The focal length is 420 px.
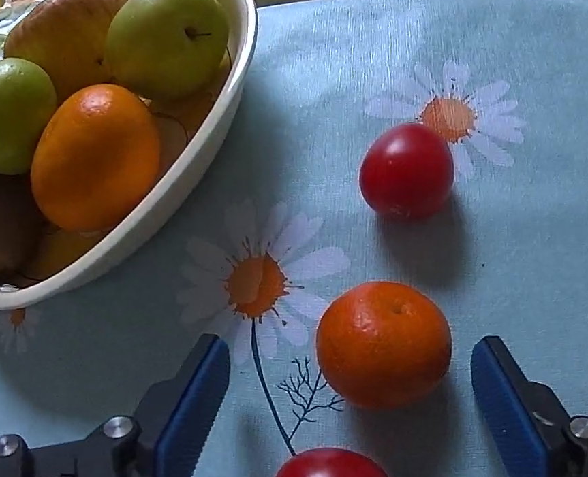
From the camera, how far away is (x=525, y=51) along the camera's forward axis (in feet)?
0.51

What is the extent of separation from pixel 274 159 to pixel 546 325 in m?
0.12

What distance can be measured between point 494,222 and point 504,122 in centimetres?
4.5

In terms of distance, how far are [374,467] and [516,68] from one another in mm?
166

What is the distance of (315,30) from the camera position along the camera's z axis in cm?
19.2

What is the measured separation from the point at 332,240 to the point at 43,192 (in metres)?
0.11

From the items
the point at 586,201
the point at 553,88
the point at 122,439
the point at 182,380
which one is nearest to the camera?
the point at 122,439

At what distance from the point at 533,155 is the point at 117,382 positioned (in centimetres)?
18.1

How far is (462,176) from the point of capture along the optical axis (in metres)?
0.14

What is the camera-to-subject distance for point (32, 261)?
164 millimetres

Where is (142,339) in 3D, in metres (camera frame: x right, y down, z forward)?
(-0.059, 0.038, 0.150)

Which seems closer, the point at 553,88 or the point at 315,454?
the point at 315,454

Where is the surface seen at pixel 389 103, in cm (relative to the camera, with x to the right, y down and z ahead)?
(3.8, -5.5, 16.1)

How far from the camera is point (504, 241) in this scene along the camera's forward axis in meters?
0.13

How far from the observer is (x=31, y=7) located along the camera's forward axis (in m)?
0.79

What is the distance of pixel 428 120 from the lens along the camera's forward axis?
154 millimetres

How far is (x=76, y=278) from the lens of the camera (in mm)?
125

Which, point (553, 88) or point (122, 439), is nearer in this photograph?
point (122, 439)

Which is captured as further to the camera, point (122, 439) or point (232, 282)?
point (232, 282)

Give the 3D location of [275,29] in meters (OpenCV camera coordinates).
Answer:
(-0.012, -0.109, 0.199)

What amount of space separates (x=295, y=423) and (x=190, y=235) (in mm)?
81

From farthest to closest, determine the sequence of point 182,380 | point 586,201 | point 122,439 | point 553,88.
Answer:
point 553,88, point 586,201, point 182,380, point 122,439

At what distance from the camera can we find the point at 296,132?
0.549 ft
